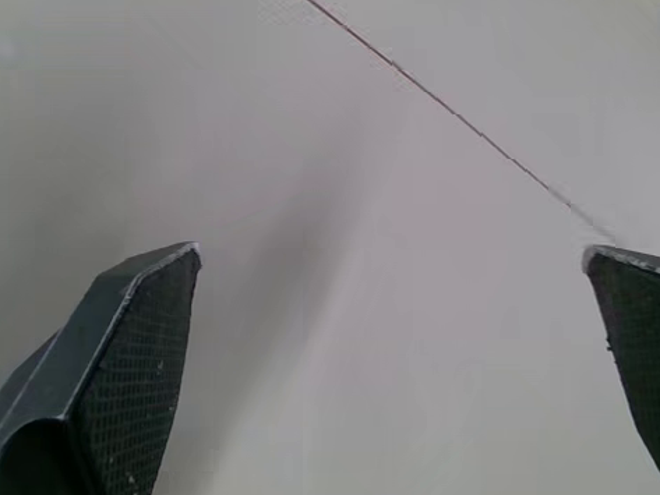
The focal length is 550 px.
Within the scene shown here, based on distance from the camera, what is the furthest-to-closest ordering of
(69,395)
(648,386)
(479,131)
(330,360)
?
(479,131) → (330,360) → (648,386) → (69,395)

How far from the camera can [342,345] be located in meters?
0.159

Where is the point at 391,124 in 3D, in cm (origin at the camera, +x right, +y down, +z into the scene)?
(2.3, -4.6, 20.7)

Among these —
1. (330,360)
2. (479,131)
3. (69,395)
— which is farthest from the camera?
(479,131)

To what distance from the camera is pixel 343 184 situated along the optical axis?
0.183 metres

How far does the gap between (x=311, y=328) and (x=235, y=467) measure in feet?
0.140

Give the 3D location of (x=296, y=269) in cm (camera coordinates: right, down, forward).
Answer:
(-1.0, 0.6, 16.0)

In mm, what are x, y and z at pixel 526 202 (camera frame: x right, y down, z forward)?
(80, -18, 228)

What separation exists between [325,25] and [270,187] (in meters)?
0.082

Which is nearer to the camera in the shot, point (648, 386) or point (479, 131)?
point (648, 386)

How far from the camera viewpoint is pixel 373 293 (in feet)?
0.561

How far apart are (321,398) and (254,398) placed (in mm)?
20

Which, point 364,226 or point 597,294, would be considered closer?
point 597,294

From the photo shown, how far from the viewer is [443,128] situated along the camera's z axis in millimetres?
221

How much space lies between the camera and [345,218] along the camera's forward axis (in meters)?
0.177

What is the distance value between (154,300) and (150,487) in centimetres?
2.5

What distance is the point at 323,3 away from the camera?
0.700 feet

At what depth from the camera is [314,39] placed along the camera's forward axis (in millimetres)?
204

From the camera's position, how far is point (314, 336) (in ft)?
0.508

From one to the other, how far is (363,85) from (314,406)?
0.121 m

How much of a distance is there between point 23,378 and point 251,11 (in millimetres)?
169

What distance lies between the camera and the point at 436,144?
21.5 cm

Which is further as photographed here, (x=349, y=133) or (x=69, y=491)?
(x=349, y=133)
